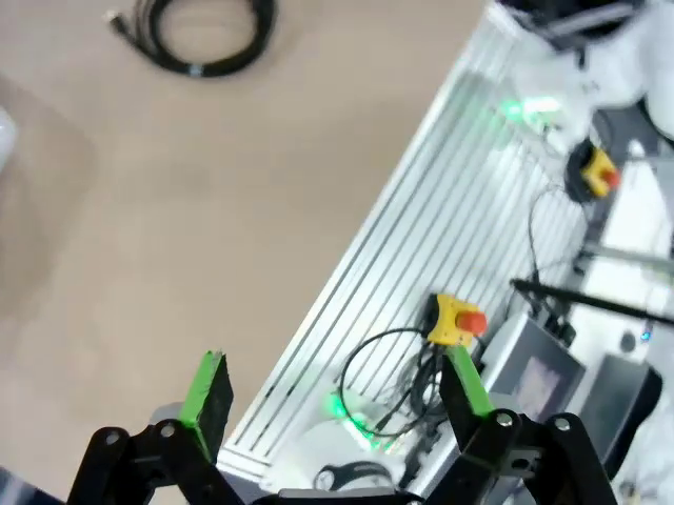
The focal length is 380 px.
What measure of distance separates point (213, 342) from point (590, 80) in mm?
706

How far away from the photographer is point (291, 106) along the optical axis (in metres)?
0.386

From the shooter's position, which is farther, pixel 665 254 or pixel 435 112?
pixel 665 254

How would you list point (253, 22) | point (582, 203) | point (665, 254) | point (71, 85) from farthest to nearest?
point (665, 254) → point (582, 203) → point (253, 22) → point (71, 85)

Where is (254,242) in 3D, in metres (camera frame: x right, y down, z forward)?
(-0.085, -0.018, 0.394)

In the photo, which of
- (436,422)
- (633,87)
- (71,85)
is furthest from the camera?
(436,422)

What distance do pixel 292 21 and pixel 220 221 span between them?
23.9cm

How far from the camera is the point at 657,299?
2.928 feet

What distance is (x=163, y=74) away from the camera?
0.334 metres

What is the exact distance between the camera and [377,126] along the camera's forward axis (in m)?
0.423

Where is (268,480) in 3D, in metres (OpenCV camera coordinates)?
(-0.121, 0.393, 0.595)

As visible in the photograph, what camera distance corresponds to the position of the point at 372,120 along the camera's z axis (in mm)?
420

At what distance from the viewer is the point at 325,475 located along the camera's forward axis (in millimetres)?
504

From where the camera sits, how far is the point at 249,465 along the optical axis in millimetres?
596

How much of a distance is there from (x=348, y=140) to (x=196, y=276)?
0.221 metres

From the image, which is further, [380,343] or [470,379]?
[380,343]

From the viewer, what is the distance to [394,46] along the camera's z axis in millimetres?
417

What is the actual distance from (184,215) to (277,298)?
0.436 ft

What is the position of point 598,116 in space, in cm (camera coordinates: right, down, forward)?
(64.8, -35.4, 73.6)

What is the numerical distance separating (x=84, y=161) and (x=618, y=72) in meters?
0.769

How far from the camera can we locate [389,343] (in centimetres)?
64.3

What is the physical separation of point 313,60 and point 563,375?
840 millimetres

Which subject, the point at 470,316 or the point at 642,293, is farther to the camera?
the point at 642,293
